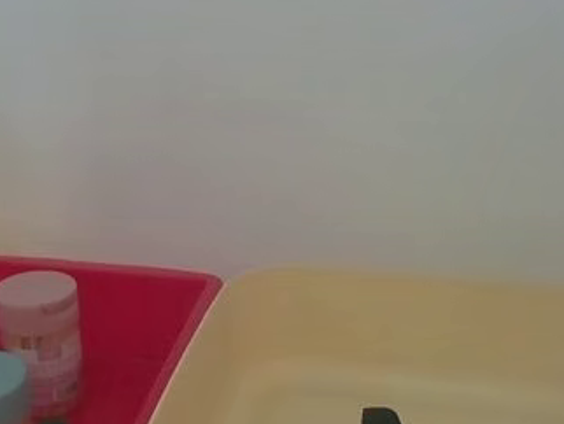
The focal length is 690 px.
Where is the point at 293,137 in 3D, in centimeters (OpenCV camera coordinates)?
(0.6, -5.0, 48.7)

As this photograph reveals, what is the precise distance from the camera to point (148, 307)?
0.460m

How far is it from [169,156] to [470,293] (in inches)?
9.19

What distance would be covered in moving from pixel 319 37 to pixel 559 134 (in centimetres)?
15.8

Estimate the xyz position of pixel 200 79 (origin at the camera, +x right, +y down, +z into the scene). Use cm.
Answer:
(-5.7, -9.0, 48.4)

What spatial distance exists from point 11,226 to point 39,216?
3.2cm

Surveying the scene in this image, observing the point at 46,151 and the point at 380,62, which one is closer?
the point at 380,62

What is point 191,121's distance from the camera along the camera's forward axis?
1.649 feet

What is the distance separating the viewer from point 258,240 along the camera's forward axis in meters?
0.526

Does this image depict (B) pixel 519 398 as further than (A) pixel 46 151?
No

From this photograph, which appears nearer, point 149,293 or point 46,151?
point 149,293

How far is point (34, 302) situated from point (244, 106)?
199mm

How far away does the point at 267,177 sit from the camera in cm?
50.6

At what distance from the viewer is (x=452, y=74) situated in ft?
1.478

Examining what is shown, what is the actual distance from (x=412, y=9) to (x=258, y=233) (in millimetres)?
185

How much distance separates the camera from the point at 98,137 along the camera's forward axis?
52.9 centimetres

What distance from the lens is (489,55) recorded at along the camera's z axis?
445 millimetres

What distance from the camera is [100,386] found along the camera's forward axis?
1.448 ft

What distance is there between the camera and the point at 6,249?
0.577 m

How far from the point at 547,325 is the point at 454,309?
5.5cm

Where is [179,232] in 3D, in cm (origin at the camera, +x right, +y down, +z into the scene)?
(-8.1, 1.6, 53.8)
